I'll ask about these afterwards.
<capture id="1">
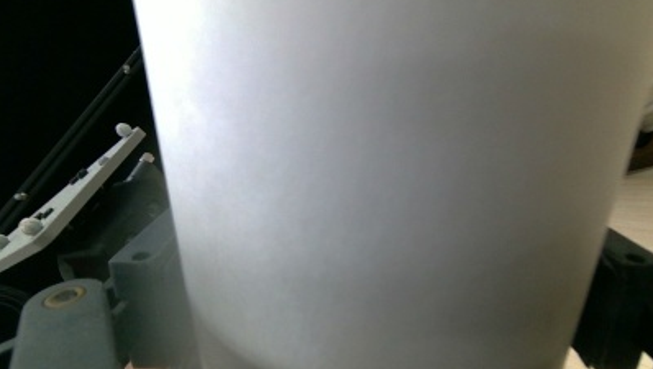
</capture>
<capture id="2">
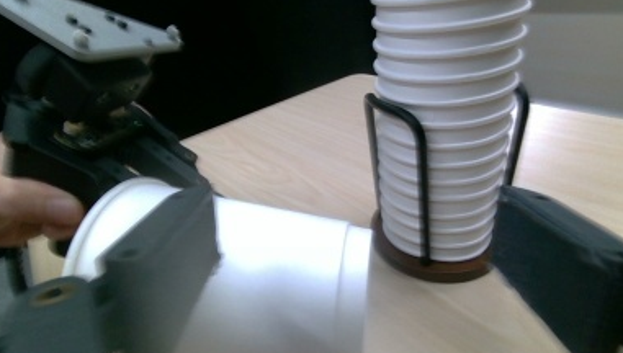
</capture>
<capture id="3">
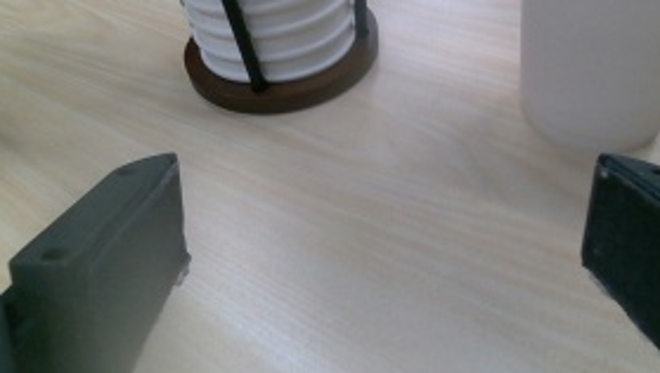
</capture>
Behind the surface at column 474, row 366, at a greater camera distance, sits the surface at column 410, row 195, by 1.9 inches.
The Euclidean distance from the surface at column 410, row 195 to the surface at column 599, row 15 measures 3.7 inches.
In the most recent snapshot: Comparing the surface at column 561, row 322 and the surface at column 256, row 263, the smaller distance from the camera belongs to the surface at column 561, row 322.
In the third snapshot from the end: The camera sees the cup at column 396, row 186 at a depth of 1.7 inches.
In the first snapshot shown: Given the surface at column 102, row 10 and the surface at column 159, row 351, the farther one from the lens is the surface at column 102, row 10.
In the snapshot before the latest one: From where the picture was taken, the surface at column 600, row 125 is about 16.3 inches away.
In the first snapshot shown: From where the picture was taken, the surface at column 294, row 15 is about 1.6 inches away.
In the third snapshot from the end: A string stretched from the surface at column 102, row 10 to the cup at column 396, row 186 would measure 53.5 inches.
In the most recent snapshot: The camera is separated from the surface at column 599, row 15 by 6.3 inches.
